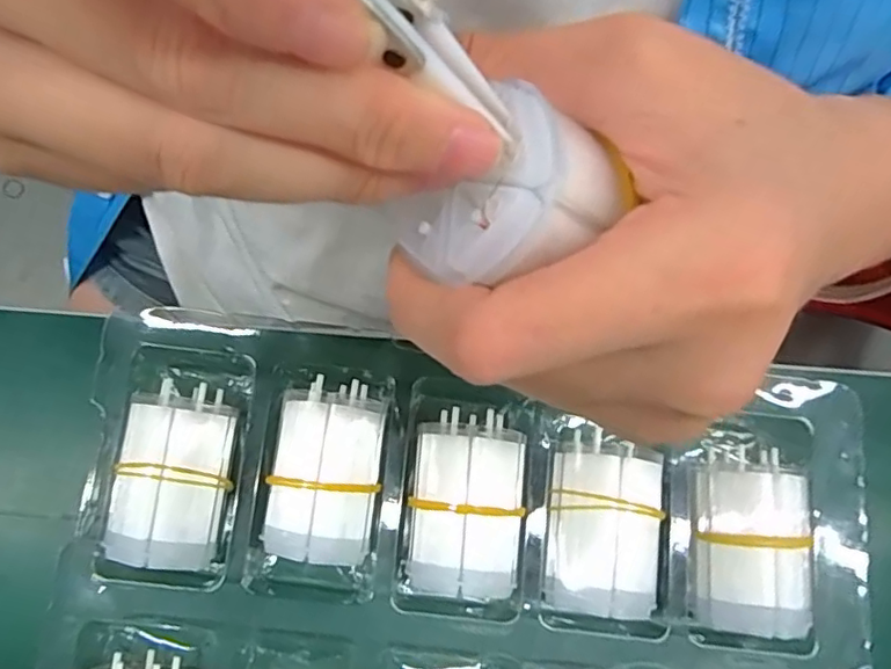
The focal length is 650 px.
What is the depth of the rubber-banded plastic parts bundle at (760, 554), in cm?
23.0
